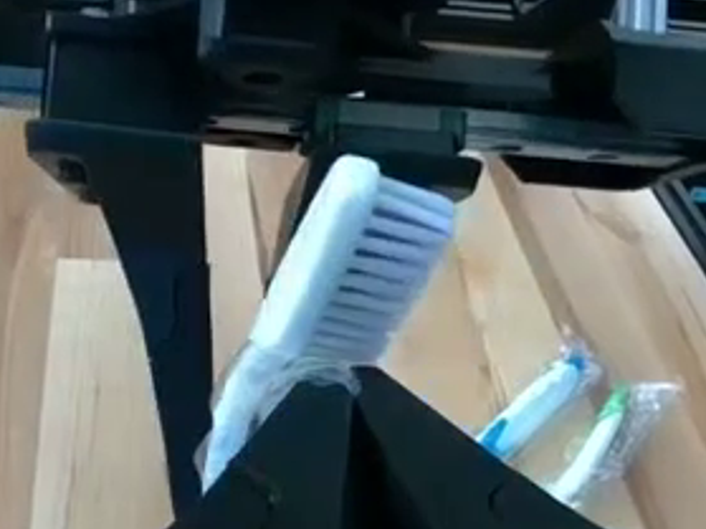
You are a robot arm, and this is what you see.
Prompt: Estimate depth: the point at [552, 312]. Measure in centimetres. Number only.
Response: 38.4

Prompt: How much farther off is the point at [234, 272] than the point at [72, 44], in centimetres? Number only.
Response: 22.8

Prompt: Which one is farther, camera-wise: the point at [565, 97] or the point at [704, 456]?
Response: point at [704, 456]

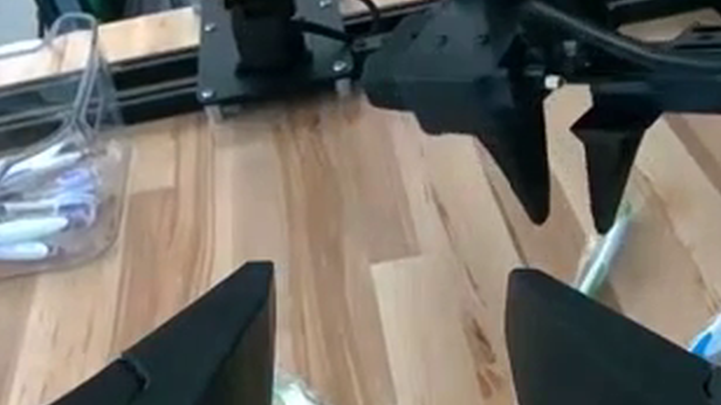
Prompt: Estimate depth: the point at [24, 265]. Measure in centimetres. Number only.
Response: 51.4

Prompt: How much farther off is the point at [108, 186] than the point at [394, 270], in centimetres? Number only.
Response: 8.5

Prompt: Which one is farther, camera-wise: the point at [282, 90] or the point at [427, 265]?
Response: point at [282, 90]

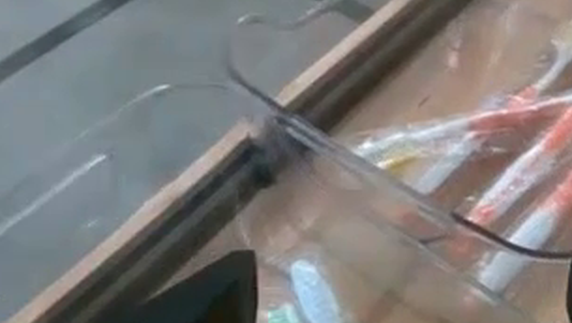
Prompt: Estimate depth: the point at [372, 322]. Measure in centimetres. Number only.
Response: 27.6

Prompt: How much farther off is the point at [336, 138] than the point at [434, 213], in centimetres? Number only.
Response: 15.4

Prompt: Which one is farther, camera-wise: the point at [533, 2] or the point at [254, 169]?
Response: point at [533, 2]

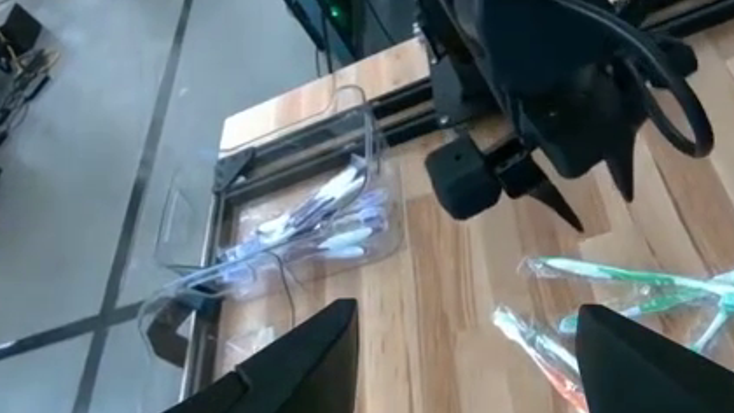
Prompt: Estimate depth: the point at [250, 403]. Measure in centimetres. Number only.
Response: 6.8

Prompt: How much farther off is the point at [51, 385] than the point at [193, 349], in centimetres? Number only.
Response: 149.6

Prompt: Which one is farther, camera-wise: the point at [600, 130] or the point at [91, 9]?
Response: point at [91, 9]

